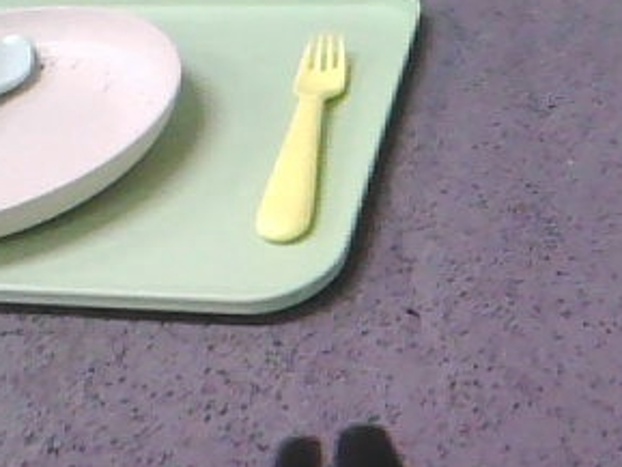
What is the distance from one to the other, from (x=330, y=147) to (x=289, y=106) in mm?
46

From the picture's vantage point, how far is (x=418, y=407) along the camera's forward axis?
347 mm

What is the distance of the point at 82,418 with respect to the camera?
36.3 cm

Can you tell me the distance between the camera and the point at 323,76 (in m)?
0.52

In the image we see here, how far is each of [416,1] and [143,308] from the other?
9.67 inches

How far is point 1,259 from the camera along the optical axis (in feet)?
1.43

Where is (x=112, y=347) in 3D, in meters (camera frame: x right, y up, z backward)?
(-0.073, -0.042, -0.390)

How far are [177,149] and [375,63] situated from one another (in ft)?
0.37

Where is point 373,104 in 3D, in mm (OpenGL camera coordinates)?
(30, 61, -500)

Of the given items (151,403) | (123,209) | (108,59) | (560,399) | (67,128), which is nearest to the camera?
(560,399)

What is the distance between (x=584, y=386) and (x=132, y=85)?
28.3 cm

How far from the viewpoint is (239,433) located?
0.35 metres

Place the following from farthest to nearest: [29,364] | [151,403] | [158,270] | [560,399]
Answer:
[158,270] → [29,364] → [151,403] → [560,399]

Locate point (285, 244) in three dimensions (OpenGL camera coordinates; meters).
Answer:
(-0.010, -0.004, -0.422)

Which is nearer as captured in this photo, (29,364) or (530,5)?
(29,364)

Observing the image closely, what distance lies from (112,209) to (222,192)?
48 mm

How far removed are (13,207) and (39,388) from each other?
0.08 metres

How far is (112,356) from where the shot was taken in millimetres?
386

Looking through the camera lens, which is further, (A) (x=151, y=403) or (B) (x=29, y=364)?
(B) (x=29, y=364)

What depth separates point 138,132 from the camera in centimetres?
45.0

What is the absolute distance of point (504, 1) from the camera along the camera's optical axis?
576mm

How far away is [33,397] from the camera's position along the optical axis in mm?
375
